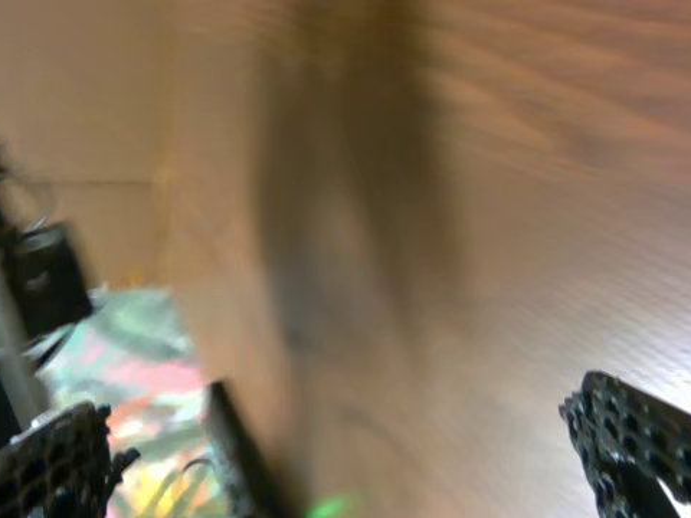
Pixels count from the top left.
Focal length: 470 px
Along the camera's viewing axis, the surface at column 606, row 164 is 6.5 inches out.
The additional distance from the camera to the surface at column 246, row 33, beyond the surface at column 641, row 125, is 10.3 inches.
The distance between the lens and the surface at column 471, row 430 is 9.0 inches.
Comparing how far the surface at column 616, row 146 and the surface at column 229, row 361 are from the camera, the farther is the surface at column 229, row 361.
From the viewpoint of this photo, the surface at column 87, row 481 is 3.3 inches away.
